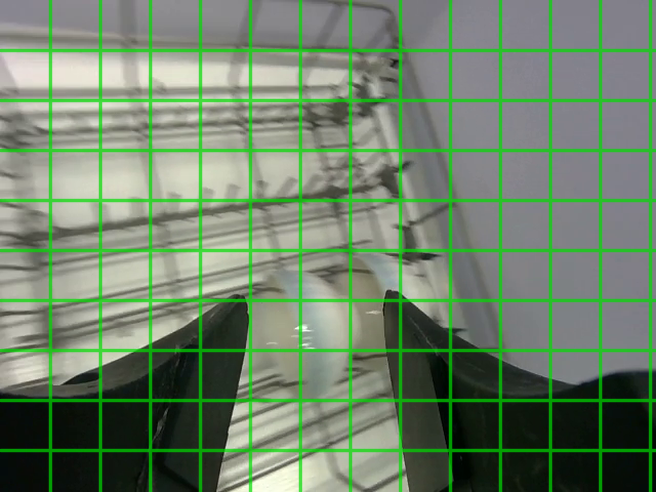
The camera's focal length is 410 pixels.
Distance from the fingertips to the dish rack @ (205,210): 33 centimeters.
